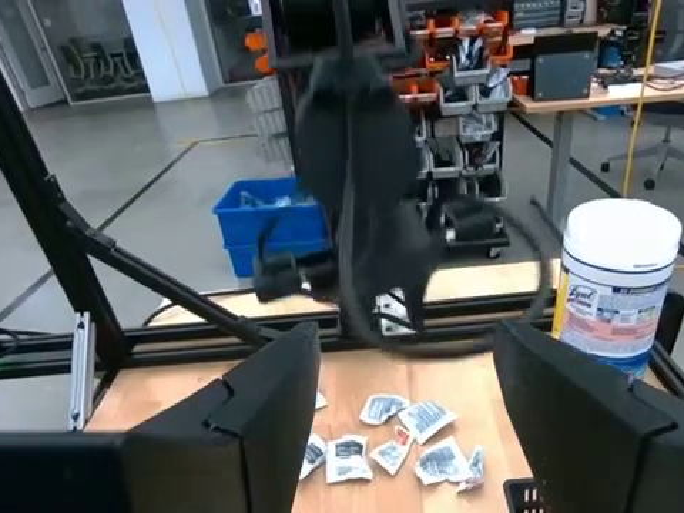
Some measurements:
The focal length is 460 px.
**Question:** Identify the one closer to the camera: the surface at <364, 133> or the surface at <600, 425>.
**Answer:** The surface at <600, 425>

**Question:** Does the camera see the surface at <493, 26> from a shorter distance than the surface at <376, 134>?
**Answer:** No

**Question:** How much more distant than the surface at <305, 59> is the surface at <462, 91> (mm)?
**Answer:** Roughly 1921 millimetres

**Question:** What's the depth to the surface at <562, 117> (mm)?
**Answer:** Roughly 2410 millimetres

